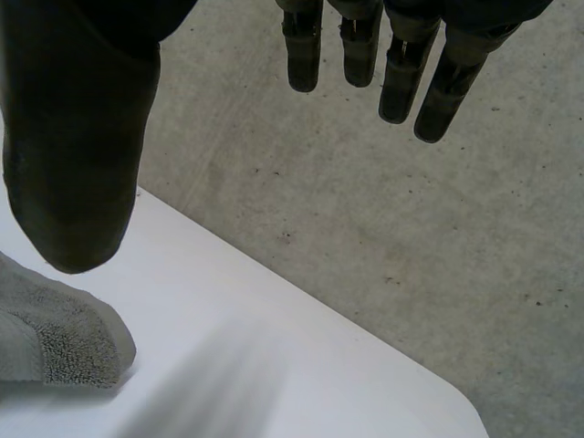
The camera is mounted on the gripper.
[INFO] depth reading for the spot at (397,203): 25.0 inches
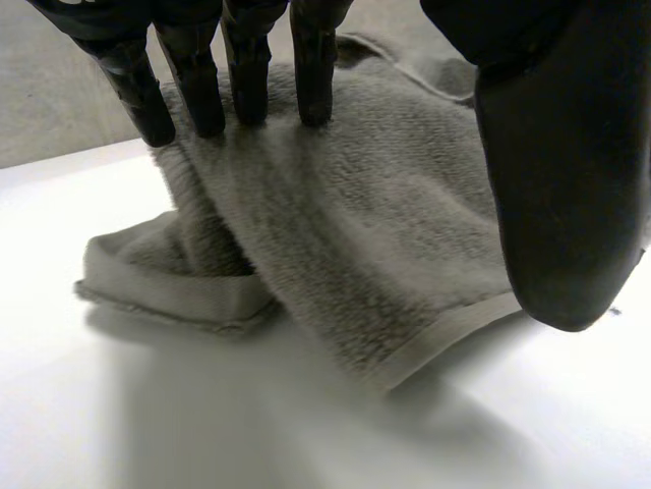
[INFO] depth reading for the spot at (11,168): 21.9 inches
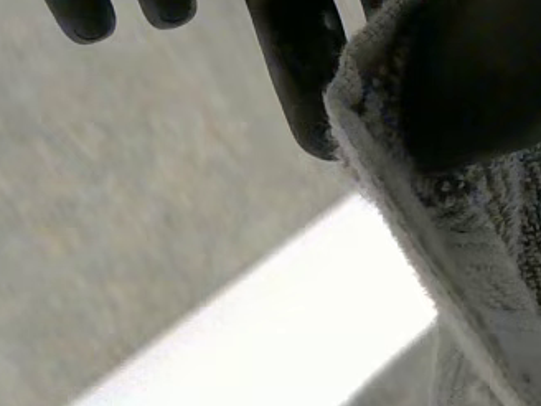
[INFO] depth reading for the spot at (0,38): 25.8 inches
